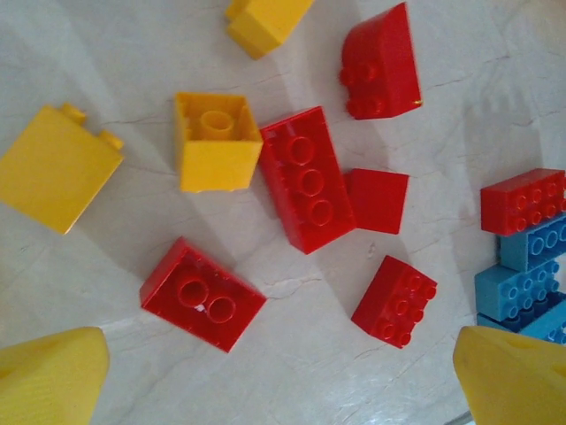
If the image were flipped top to bottom before planning, on which side, right or left, would the small red lego near (378, 74) appear?
A. right B. left
Answer:
A
To help a person at the camera spot the small red lego near (378, 74), should I tell them it's right or left of the light blue block near (506, 291)?
A. left B. right
Answer:
A
Towing the red two-stud lego near (187, 291) and the light blue block near (506, 291) away from the lens together, is the red two-stud lego near (187, 291) the trailing one?
A. yes B. no
Answer:
A
To drag the light blue block near (506, 291) toward the centre of the photo, which way should it be pulled, left or right?
A. left B. right
Answer:
A
The red two-stud lego near (187, 291) would fall on which page of a book spread, left or right, if the image is printed mirrored?
A. right B. left
Answer:
A
